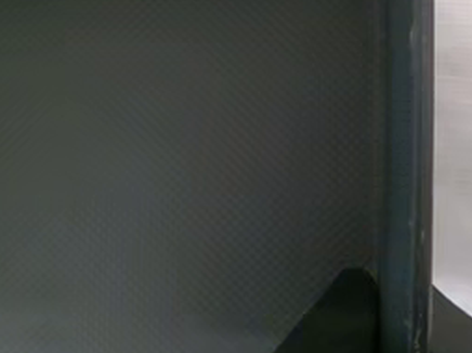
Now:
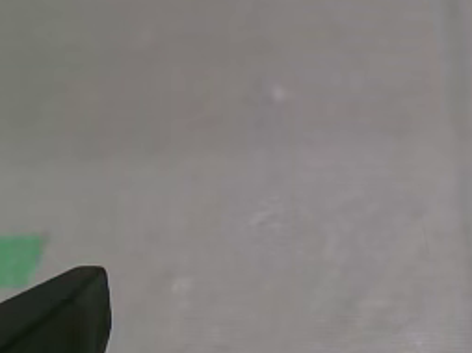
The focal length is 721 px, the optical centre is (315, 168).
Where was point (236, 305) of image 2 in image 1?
out of view
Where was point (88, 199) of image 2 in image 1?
out of view
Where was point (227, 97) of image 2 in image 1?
out of view
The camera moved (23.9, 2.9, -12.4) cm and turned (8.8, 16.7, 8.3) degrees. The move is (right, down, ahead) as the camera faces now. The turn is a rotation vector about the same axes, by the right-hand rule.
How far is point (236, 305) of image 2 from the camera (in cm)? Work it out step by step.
In image 1: out of view, so can't triangulate
Estimated depth ~ 26.9 cm
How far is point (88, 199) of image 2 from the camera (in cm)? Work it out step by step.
In image 1: out of view, so can't triangulate
Estimated depth ~ 27.4 cm
